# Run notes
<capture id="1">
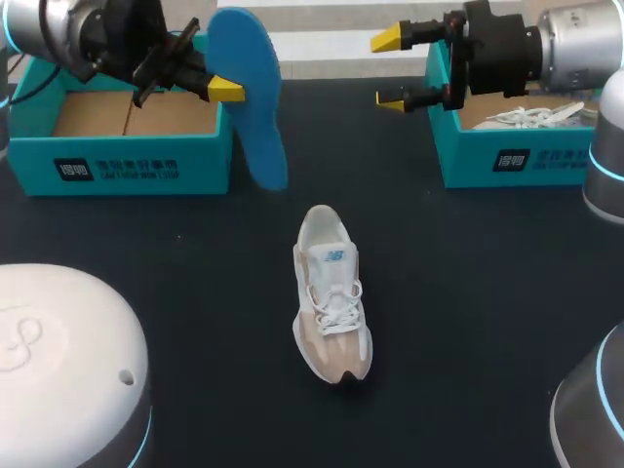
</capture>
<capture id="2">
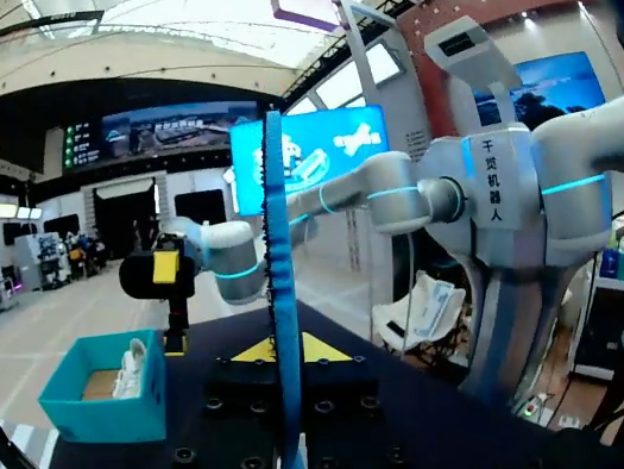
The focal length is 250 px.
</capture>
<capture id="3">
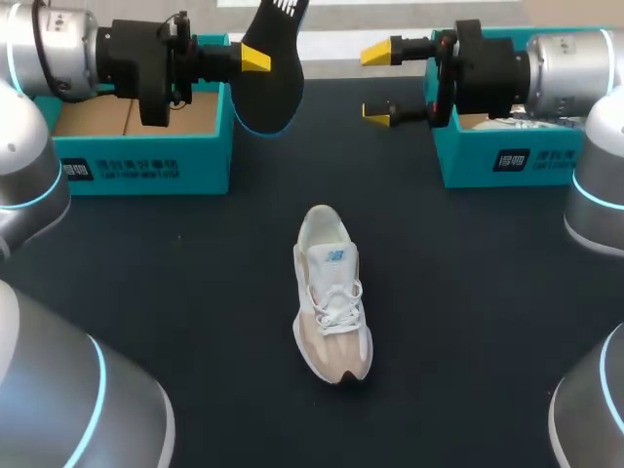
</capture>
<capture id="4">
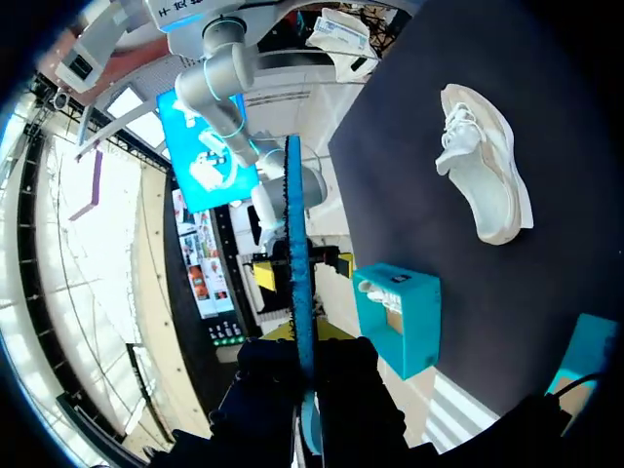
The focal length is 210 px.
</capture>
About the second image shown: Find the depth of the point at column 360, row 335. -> about 2.25 m
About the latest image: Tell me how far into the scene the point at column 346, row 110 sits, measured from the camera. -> about 2.28 m
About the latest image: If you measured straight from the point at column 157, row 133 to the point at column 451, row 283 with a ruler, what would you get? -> about 4.22 m
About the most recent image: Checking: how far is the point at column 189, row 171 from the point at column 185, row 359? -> about 6.16 m
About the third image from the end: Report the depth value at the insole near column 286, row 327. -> about 0.08 m
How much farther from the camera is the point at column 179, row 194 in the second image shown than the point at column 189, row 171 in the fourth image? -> 5.02 m
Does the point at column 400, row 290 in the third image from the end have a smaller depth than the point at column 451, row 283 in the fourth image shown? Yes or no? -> no
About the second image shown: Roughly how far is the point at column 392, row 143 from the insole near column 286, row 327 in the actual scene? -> about 3.20 m
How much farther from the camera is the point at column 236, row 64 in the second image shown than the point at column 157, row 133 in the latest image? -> 2.23 m
